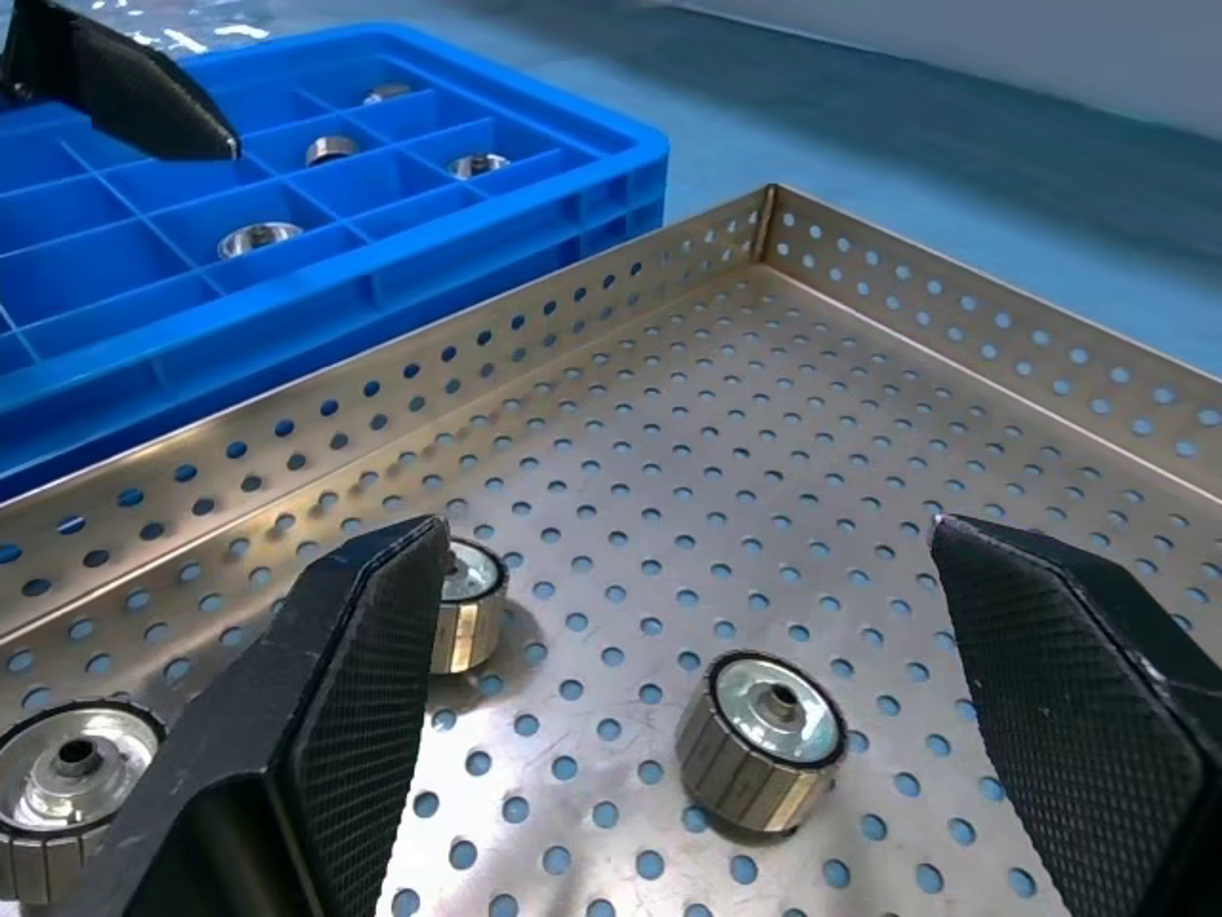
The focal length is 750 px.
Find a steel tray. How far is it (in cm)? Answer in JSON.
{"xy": [707, 430], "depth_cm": 26.7}
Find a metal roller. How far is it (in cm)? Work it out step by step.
Location: (760, 734)
Edge pixels: (723, 818), (797, 670)
Apparent size = sqrt((797 - 723)^2 + (818 - 670)^2) = 165 px
Actual size ≈ 3.7 cm
Depth = focal length * actual size / apparent size = 750 * 3.7 / 165 = 16.8 cm
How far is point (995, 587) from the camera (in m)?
0.09
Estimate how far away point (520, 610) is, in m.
0.21
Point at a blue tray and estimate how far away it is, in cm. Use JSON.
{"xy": [134, 333], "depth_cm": 20.8}
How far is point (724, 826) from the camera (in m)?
0.17
